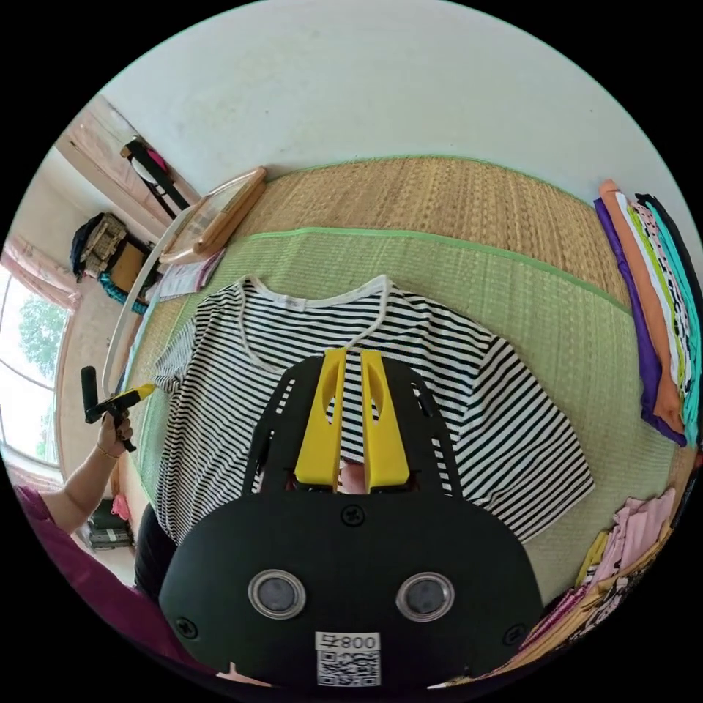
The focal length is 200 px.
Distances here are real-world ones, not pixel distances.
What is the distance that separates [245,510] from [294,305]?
0.304m

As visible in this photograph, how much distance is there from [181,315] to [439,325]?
2.084 feet

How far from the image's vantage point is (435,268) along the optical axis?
26.0 cm

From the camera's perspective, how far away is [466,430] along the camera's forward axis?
0.197 m

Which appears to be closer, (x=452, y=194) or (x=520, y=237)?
(x=520, y=237)

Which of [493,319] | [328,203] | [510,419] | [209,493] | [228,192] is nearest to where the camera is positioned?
[510,419]

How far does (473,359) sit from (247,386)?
32.7cm

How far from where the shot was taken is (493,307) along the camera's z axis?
0.731ft

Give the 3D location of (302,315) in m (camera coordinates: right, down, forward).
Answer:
(-0.079, -0.063, 0.303)

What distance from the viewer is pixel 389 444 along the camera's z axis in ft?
0.227

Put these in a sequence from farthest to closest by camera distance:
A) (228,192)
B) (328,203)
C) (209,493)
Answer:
(228,192) > (328,203) > (209,493)

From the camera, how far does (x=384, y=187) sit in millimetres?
336

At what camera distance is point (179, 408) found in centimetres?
33.5

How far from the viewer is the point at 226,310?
359 millimetres

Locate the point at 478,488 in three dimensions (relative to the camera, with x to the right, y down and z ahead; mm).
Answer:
(134, 141, 171)

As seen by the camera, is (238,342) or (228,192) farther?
(228,192)

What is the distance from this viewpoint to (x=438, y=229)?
10.92 inches

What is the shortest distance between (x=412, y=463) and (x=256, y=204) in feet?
2.388

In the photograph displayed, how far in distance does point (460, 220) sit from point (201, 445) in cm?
61.2

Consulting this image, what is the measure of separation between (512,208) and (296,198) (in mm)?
489

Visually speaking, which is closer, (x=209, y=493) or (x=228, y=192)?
(x=209, y=493)

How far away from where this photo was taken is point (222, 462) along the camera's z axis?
11.07 inches

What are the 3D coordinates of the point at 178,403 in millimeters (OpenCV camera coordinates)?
(-381, 98, 339)
